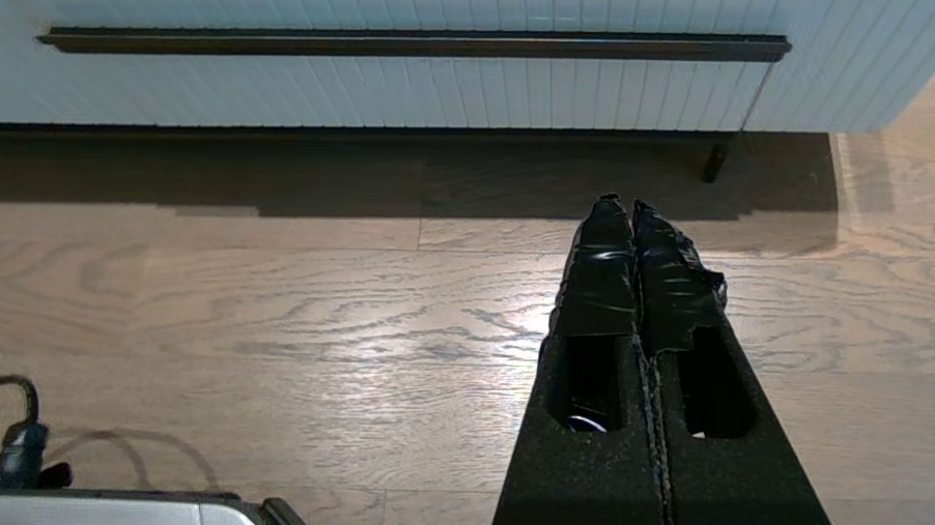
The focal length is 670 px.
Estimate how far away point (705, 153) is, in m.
0.80
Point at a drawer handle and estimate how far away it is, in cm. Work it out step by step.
Location: (414, 44)
Edge pixels: (37, 38), (791, 49)
Size in pixels = sqrt((791 - 37)**2 + (49 - 38)**2) = 754 px
True size ~ 60.3 cm
Distance from the camera = focal length * true size / size in pixels = 670 * 60.3 / 754 = 53.6 cm
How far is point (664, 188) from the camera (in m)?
0.79
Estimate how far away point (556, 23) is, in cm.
52.5
